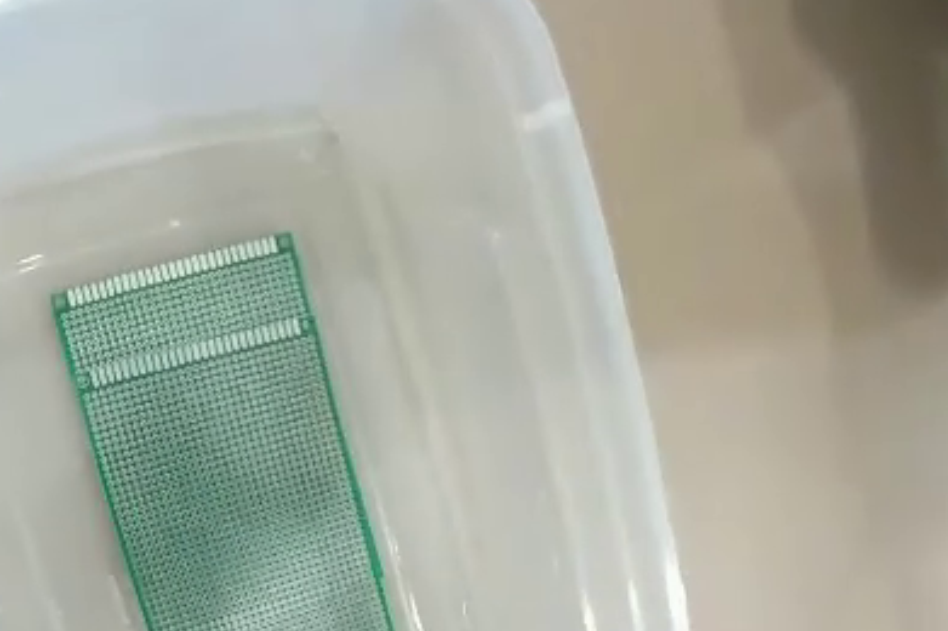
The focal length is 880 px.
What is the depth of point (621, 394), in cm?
21.2
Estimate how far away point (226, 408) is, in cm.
27.1
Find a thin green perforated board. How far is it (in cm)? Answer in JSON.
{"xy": [197, 362], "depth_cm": 26.6}
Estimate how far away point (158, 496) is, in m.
0.265
